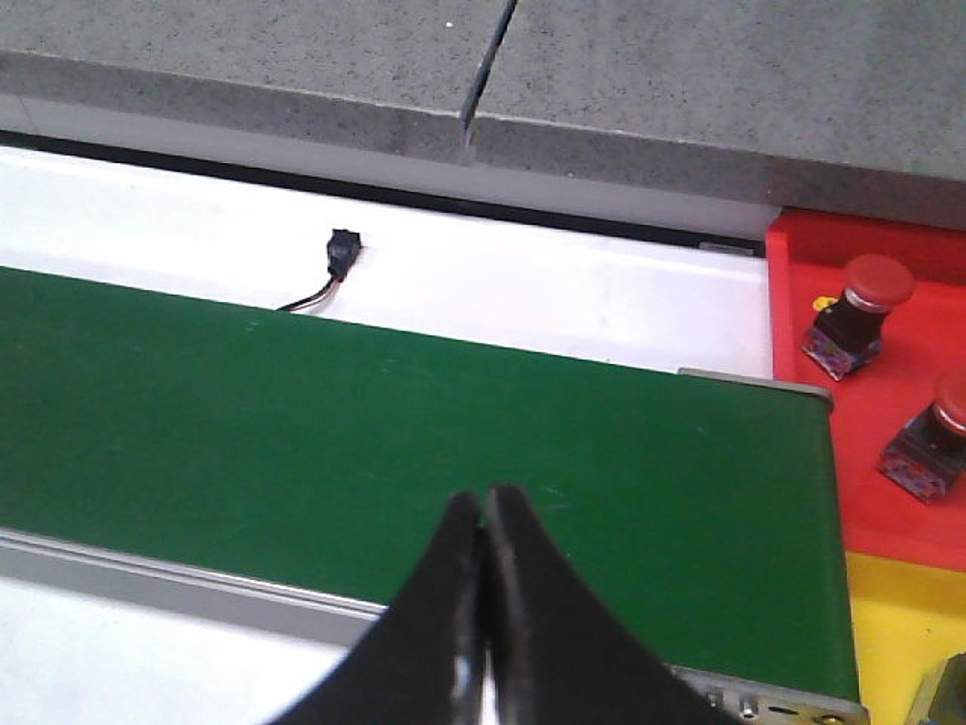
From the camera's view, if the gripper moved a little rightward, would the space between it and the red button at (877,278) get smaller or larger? Smaller
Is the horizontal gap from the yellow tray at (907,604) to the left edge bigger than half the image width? Yes
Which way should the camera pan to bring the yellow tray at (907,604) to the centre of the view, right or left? Right
